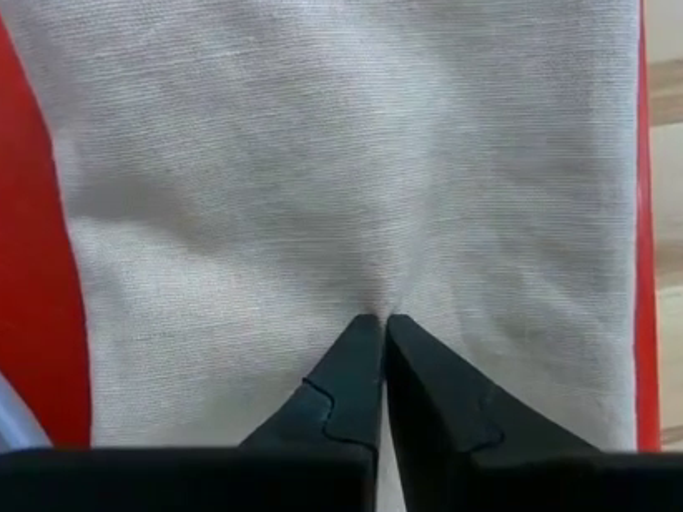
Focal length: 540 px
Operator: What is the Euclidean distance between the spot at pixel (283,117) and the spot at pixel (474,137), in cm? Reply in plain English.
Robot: Measured point to point, the spot at pixel (283,117) and the spot at pixel (474,137) are 4.2 centimetres apart.
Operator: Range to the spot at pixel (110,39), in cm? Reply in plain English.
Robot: The distance from the camera to the spot at pixel (110,39) is 10.3 centimetres.
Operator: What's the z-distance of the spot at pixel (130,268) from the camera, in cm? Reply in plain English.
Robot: The picture puts the spot at pixel (130,268) at a depth of 11.5 centimetres.
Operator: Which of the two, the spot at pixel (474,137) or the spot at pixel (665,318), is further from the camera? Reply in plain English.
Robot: Between the spot at pixel (474,137) and the spot at pixel (665,318), the one lying at greater depth is the spot at pixel (665,318).
